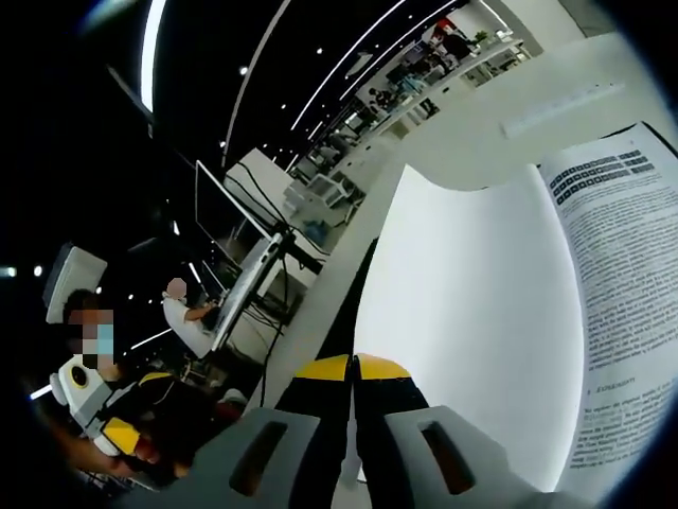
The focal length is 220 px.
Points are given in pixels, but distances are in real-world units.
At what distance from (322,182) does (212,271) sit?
2.347 m

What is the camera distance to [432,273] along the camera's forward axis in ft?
0.576

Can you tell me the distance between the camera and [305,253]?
25.35 inches

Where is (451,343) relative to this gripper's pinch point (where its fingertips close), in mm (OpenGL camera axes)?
(70, 2, -15)

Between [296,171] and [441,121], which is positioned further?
[296,171]

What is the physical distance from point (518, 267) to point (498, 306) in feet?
0.112

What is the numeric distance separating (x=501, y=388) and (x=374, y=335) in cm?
8.9

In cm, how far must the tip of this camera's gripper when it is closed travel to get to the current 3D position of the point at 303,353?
23.0

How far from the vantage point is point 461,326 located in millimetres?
144

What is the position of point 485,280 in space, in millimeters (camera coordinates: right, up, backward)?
(106, -16, -150)

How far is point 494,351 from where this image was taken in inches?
4.29

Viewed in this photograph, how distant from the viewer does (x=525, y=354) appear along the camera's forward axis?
0.090 meters

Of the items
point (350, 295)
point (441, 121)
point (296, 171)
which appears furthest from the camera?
point (296, 171)

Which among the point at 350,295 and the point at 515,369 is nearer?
the point at 515,369

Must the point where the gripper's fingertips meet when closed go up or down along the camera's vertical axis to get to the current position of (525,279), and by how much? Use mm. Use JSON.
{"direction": "up", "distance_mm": 48}

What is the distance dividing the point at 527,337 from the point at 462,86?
227.3cm

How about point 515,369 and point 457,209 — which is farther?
point 457,209

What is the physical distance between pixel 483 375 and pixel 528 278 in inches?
2.85

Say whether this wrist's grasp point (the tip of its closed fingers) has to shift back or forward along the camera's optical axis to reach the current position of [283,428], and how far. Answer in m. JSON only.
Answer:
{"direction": "back", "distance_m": 0.074}

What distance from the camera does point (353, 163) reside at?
105.58 inches

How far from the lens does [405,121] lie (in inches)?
102.24

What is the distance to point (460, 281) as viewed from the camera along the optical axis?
0.554 feet

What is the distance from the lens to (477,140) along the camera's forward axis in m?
0.323

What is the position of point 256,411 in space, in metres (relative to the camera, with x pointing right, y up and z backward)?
(-0.029, -0.048, -0.054)

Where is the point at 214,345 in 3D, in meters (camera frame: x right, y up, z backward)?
(-0.233, -0.149, -0.318)

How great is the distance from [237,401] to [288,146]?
5651mm

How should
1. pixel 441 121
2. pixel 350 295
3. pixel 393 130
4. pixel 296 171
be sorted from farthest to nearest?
1. pixel 296 171
2. pixel 393 130
3. pixel 441 121
4. pixel 350 295
